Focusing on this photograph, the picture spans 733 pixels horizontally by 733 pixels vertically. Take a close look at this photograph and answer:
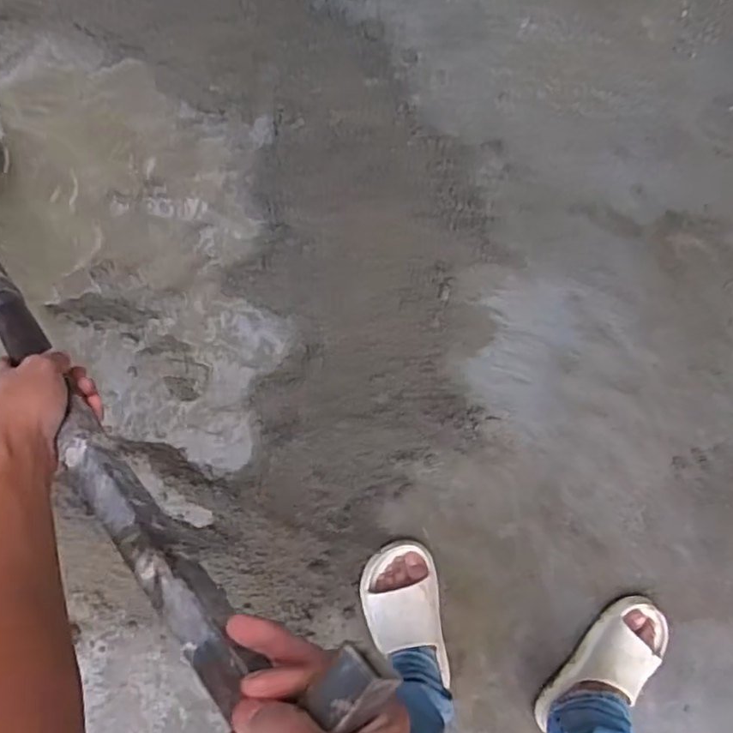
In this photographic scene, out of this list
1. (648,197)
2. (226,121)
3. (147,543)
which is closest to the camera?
(147,543)

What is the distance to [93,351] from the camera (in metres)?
0.866

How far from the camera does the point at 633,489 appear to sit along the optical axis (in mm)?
948

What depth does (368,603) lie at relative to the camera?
3.051ft

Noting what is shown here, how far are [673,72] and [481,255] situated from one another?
1.253 ft

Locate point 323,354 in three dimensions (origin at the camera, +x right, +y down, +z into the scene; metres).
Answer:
(-0.055, -0.015, 0.834)

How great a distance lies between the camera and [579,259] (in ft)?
2.993

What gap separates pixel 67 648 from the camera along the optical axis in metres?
0.343

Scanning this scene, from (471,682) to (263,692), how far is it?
2.679 ft

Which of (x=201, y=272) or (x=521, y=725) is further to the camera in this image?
(x=521, y=725)

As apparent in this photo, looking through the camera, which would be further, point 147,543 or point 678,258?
point 678,258

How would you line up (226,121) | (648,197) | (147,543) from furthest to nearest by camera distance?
(648,197)
(226,121)
(147,543)

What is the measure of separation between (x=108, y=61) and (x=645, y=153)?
0.743 m

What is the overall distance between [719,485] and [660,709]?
38.2cm

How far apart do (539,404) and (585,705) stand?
1.441ft

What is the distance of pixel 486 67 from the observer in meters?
0.906

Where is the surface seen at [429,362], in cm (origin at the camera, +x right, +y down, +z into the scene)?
(9.5, -0.6, 93.1)

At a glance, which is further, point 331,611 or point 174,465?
point 331,611

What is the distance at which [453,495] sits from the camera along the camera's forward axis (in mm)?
958

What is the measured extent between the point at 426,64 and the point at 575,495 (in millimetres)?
662

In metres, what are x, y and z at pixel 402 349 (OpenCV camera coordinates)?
(0.054, -0.024, 0.908)

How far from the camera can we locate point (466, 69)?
2.966 ft

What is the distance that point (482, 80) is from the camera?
2.969 feet
